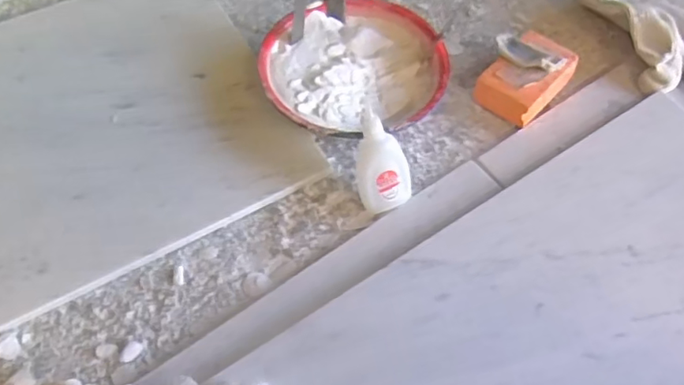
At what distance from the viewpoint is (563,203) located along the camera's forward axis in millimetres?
485

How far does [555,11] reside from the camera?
62.9 cm

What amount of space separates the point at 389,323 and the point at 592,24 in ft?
1.347

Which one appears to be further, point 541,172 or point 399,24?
point 399,24

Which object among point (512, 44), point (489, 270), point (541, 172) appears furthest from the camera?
point (512, 44)

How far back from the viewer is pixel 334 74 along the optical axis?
1.713 ft

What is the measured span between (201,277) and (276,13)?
0.293 meters

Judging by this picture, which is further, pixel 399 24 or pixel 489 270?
pixel 399 24

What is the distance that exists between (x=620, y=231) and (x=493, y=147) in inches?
5.13

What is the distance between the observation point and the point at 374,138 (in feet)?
1.510

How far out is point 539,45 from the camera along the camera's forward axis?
0.557 metres

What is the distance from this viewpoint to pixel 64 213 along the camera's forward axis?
0.474 m

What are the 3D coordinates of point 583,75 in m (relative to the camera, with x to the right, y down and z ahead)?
(0.244, -0.119, 0.593)

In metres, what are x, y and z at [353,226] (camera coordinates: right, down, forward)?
(0.010, 0.028, 0.492)

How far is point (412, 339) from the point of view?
1.372 feet

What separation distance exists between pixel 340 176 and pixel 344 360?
168 millimetres

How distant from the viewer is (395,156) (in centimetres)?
47.5

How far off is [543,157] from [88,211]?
0.383 metres

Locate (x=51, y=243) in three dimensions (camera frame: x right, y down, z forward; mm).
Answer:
(-223, 39, 462)

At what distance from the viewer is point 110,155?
0.507 meters

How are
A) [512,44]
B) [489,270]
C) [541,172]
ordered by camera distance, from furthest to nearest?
[512,44]
[541,172]
[489,270]
